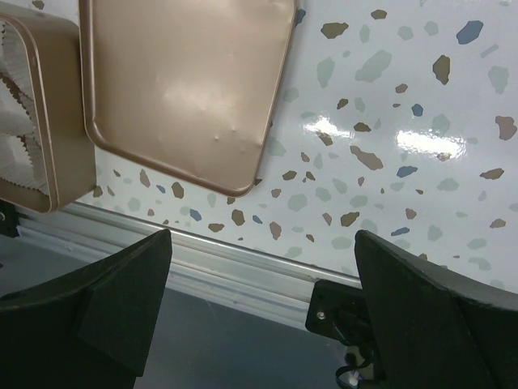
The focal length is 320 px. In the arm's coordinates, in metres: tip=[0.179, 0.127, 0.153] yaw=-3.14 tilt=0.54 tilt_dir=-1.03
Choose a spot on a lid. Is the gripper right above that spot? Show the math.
Lid: at (182, 73)
Going straight down, the gripper lands at: (313, 154)
Error right in the image ≈ -0.118 m
Error up in the image ≈ 0.065 m
Image right, in the arm's axes = (cos(yaw), sin(yaw)) = (cos(-3.14), sin(-3.14)) = (-1.000, -0.002)
Image up, in the arm's axes = (-sin(yaw), cos(yaw)) = (0.002, -1.000)
Move = error right · image right + error up · image up = -0.118 · (-1.000, -0.002) + 0.065 · (0.002, -1.000) = (0.118, -0.065) m
Target = tip + move = (0.179, 0.127) + (0.118, -0.065) = (0.297, 0.062) m
Distance to move = √(0.118² + (-0.065)²) = 0.135 m
Lined up (within 0.02 m)? 0.135 ≥ 0.02, so no
